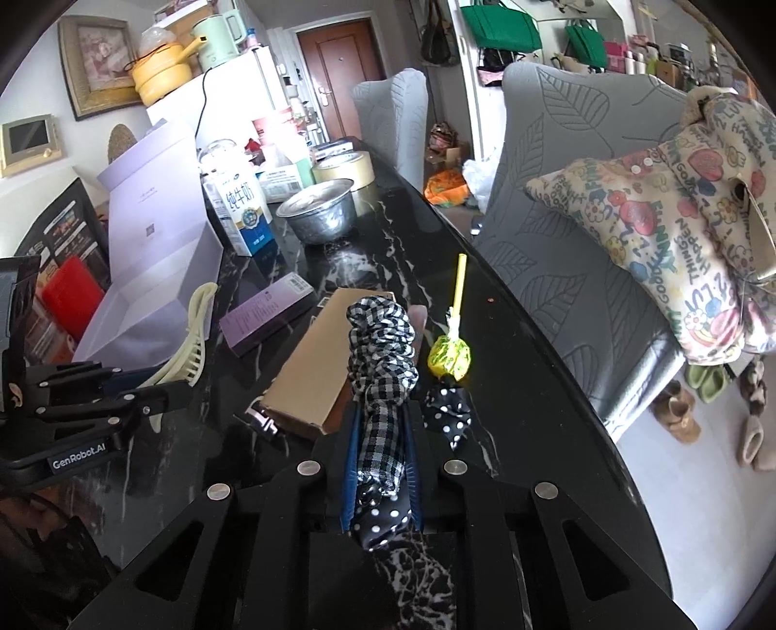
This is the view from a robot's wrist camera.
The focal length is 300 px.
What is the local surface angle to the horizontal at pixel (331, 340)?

about 2°

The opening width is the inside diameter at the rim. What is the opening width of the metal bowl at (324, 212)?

about 3.4 in

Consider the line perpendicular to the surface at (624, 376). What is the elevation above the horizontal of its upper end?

about 25°

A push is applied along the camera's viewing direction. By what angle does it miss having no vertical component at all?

about 43°

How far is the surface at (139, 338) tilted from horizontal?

about 89°

